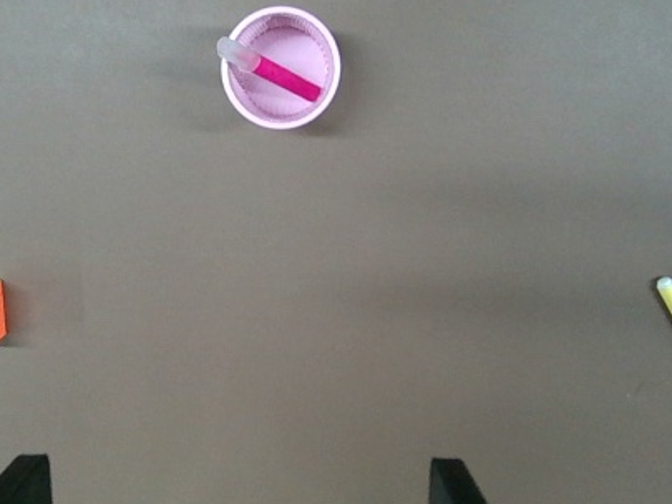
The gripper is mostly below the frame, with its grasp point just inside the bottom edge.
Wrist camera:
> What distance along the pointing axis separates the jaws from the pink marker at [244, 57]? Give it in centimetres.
32.9 centimetres
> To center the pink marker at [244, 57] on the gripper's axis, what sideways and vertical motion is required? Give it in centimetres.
left: 1.6 centimetres, up: 18.0 centimetres
